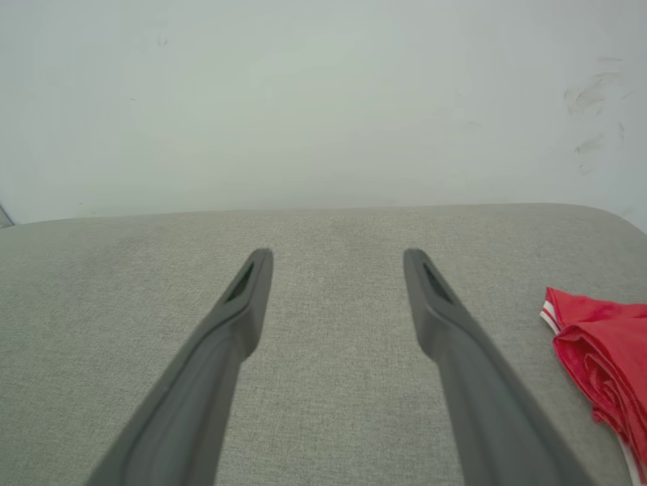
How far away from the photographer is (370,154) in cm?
64.2

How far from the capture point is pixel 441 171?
0.637 m

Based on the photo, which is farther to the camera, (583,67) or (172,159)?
(172,159)

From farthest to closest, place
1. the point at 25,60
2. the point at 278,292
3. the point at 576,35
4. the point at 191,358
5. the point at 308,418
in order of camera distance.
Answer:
1. the point at 25,60
2. the point at 576,35
3. the point at 278,292
4. the point at 308,418
5. the point at 191,358

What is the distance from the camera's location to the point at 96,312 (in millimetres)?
356

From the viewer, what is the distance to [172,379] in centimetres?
6.6

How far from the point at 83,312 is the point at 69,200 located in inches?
25.86

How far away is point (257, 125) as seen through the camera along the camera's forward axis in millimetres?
645

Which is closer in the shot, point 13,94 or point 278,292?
point 278,292

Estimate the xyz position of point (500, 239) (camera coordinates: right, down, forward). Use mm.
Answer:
(213, -4, 388)

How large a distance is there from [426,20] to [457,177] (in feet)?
0.914

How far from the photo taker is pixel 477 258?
1.185 feet

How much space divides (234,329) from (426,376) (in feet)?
0.717

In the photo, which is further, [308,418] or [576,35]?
[576,35]

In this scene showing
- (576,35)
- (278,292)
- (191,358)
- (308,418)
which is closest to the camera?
(191,358)

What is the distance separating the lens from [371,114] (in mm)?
600

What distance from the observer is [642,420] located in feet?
0.590

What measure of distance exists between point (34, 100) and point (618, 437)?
3.438 ft

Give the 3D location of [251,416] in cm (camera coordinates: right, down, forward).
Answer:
(-5.3, 12.9, 24.6)

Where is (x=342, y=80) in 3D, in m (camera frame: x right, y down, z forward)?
(0.033, -0.287, 0.577)

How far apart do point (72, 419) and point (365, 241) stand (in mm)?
329

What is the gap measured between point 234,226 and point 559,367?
41.6cm

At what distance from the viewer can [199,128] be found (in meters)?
0.669
